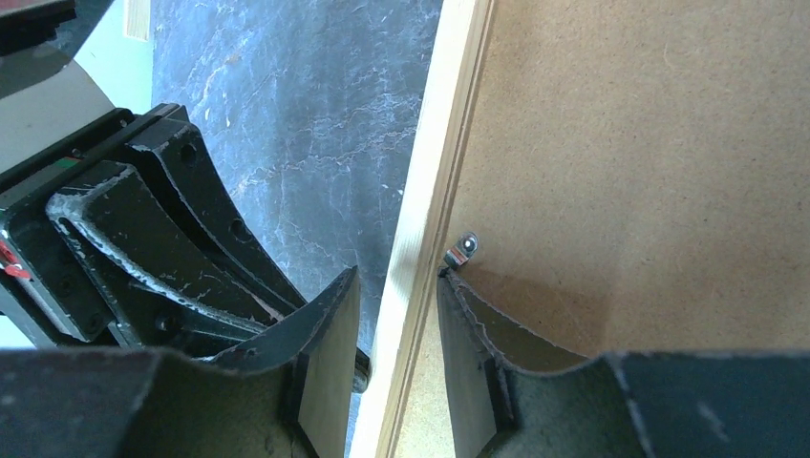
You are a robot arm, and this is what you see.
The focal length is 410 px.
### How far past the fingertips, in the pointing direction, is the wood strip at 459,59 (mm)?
The along-axis distance from the fingertips to the wood strip at 459,59 works out to 49 mm.

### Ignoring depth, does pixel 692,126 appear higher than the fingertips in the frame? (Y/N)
Y.

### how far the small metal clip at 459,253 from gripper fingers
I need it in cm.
The gap from the gripper tips to the small metal clip at 459,253 is around 2.4 cm.

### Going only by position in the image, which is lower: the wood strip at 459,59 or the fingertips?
The fingertips are lower in the image.

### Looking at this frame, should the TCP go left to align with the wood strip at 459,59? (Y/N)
N.

